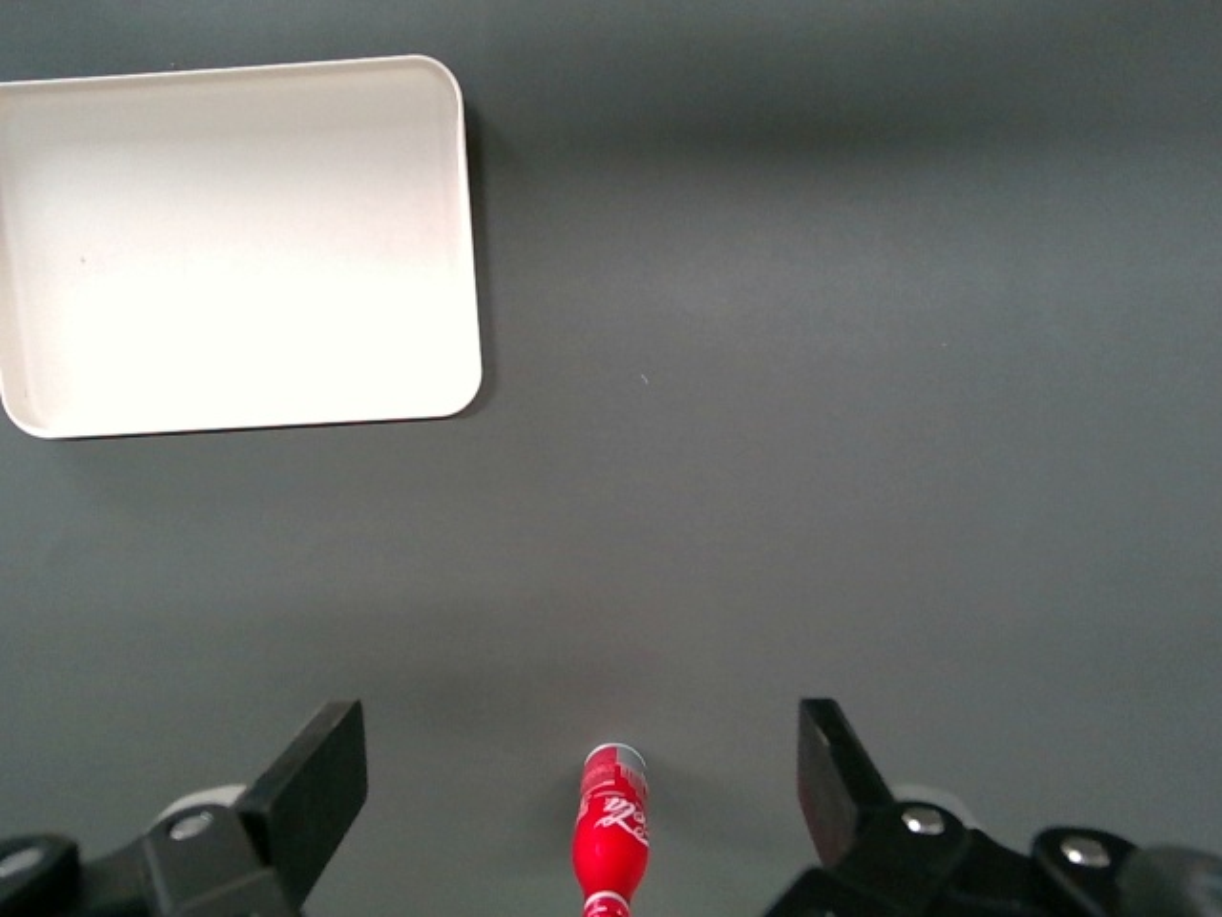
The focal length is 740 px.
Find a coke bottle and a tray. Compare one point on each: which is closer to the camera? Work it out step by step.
Coke bottle: at (608, 835), depth ~ 48.2 cm
Tray: at (235, 247), depth ~ 56.6 cm
Compare the depths: 48.2 < 56.6
Closer: coke bottle
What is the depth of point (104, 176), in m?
0.561
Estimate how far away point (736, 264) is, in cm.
56.9
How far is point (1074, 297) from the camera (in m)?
0.573
